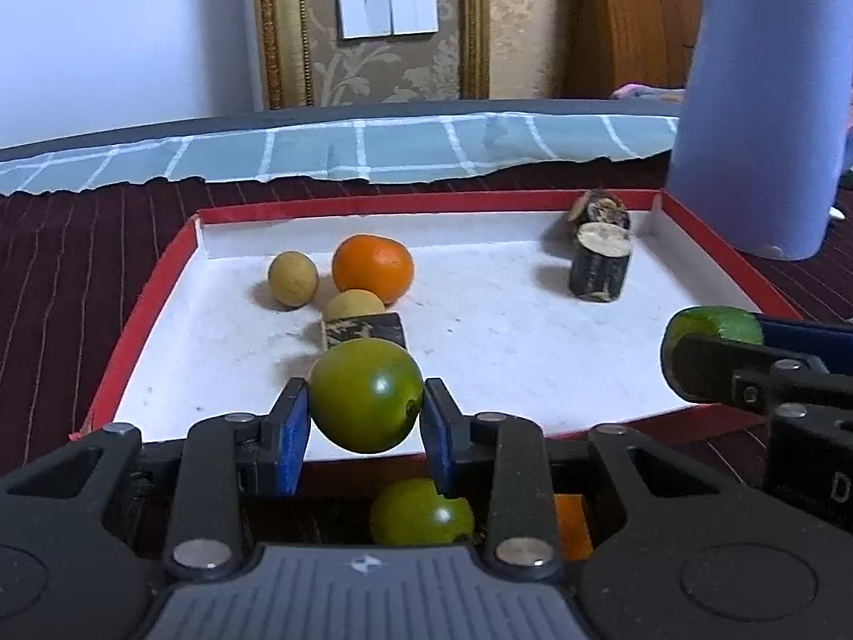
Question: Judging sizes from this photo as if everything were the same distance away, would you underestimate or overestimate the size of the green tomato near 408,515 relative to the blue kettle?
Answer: overestimate

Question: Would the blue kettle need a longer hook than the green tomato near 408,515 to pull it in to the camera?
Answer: yes

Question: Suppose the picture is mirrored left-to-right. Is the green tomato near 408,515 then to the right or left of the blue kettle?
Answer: right

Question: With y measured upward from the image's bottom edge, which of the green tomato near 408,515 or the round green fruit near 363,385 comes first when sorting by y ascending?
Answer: the green tomato

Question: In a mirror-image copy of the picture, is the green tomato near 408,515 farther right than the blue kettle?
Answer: yes

